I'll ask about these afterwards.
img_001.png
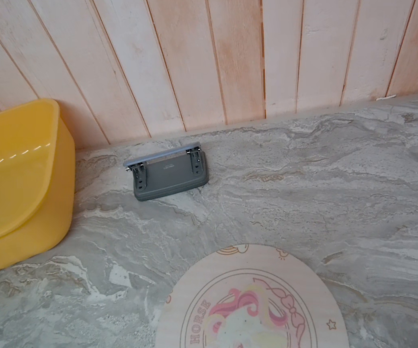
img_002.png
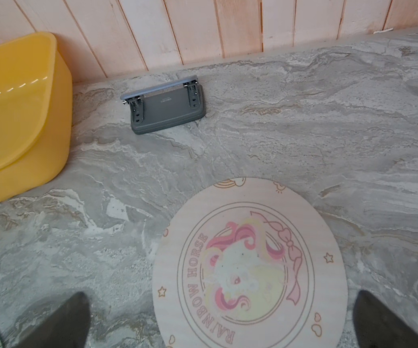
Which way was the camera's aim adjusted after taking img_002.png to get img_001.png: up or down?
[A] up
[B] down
A
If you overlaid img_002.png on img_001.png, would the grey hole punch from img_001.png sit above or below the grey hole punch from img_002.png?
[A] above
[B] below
B
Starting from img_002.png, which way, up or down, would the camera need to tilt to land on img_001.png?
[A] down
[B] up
B
